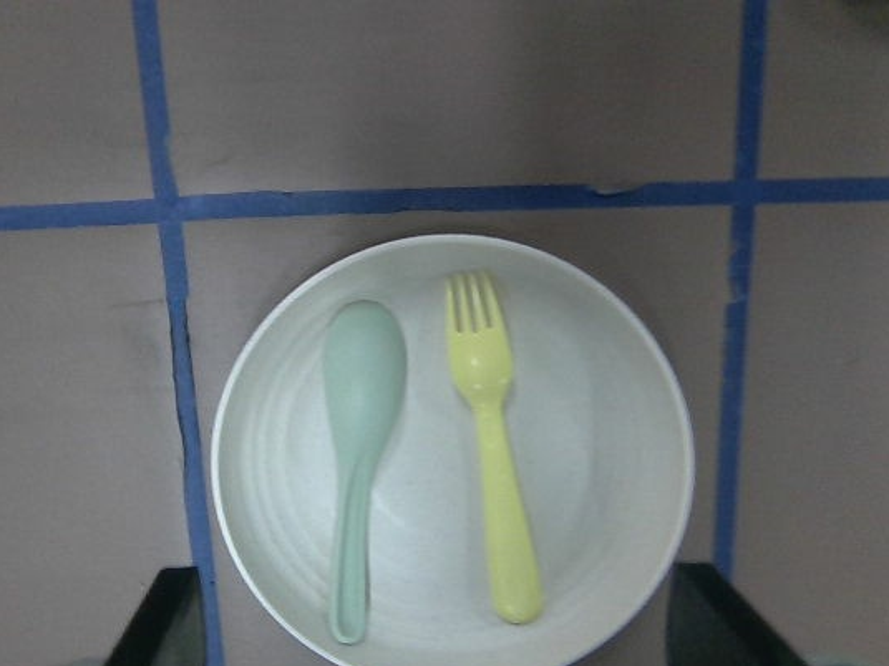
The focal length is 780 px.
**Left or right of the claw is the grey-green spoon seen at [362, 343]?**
Left

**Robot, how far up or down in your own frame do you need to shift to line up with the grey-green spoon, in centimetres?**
2.5cm up

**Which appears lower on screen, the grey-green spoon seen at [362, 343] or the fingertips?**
The fingertips

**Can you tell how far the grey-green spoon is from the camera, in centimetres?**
32.6cm

